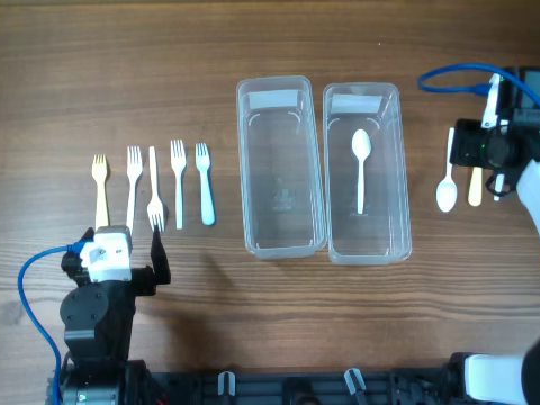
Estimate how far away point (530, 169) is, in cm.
54.3
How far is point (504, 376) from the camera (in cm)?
58.3
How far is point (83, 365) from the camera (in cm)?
62.7
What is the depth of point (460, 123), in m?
0.757
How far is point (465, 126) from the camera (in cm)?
73.8
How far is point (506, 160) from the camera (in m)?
0.575
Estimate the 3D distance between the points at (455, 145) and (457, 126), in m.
0.028
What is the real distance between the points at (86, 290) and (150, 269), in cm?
11.5
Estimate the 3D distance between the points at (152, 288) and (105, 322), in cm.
14.0
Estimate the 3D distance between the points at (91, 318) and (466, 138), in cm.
55.5
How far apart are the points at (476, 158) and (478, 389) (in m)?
0.317
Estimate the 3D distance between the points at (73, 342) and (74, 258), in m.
0.163
